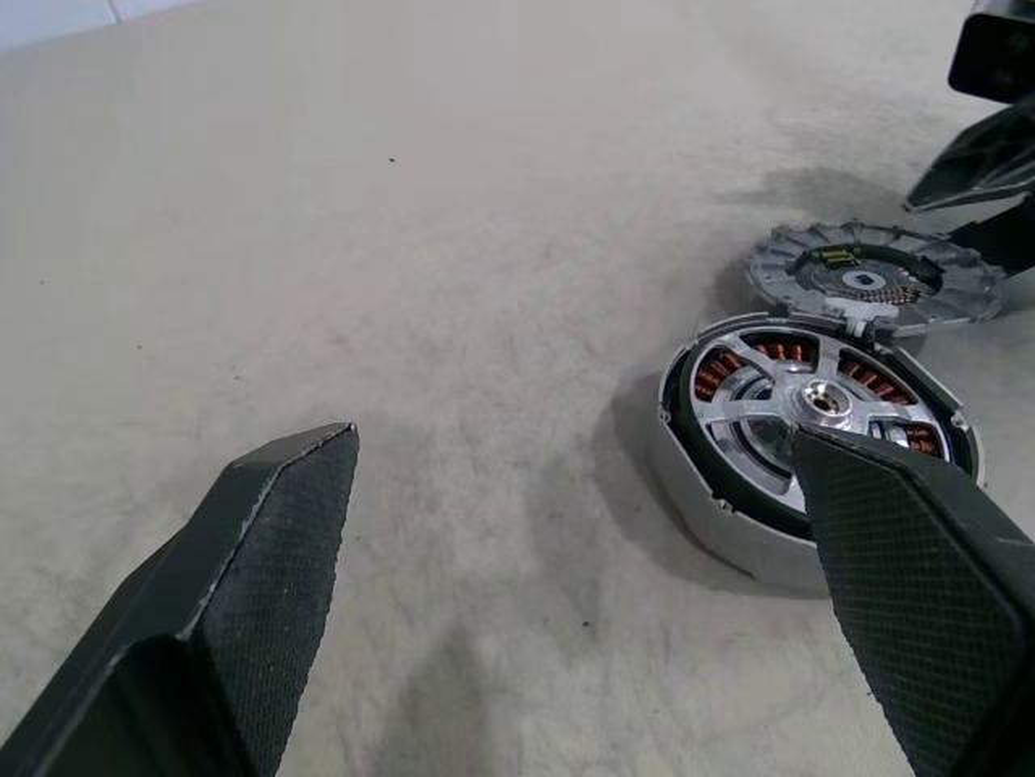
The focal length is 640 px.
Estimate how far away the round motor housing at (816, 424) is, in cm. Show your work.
Actual size ≈ 8.7 cm
Edges: (683, 518), (911, 358)
Size in pixels = √((911 - 683)² + (518 - 358)²) = 279 px
Distance = focal length · actual size / size in pixels = 640 · 8.7 / 279 = 20.0 cm
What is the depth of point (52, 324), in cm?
27.5
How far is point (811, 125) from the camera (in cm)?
37.7
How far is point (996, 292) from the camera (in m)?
0.22
